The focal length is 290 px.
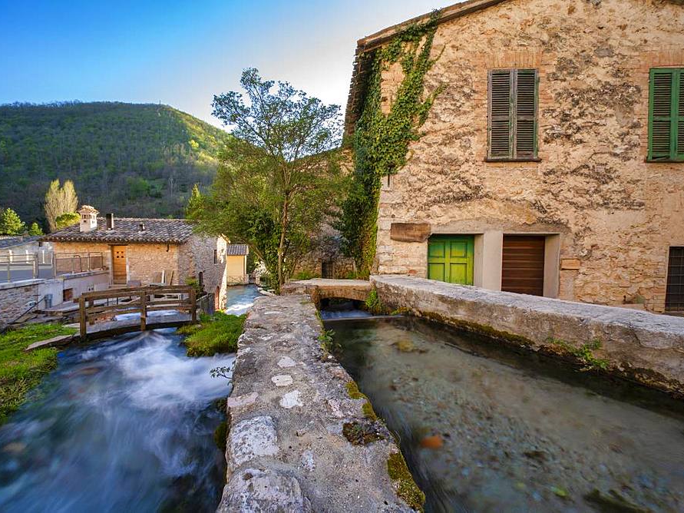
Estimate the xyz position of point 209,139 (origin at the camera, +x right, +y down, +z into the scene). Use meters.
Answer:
(-2.89, -2.56, 6.31)

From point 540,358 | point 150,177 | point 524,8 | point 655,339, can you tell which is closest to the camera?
point 655,339

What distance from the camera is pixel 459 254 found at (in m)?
6.57

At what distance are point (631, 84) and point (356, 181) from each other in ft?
18.7

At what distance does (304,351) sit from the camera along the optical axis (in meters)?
2.58

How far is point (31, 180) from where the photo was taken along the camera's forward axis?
125ft

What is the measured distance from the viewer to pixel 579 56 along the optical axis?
607 cm

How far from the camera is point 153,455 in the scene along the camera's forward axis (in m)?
2.40

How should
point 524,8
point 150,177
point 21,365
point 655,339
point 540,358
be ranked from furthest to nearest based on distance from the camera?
point 150,177
point 524,8
point 21,365
point 540,358
point 655,339

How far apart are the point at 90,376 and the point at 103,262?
575 inches

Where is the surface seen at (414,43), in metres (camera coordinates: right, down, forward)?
(1.46, -4.35, 6.08)

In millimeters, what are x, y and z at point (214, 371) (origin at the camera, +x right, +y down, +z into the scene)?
(-1614, 1448, 3655)

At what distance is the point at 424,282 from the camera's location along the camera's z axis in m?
5.16

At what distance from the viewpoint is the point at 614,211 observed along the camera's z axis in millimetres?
6128

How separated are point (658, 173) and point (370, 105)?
5.94 meters

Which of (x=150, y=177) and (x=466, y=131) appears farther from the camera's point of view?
(x=150, y=177)

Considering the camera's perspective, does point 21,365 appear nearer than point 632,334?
No

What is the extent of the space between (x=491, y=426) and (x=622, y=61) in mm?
7801

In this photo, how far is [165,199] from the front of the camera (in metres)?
40.5

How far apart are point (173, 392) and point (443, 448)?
3.06 m

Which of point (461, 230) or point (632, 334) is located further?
point (461, 230)

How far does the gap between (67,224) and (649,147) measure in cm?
3666

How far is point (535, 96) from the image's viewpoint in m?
6.10
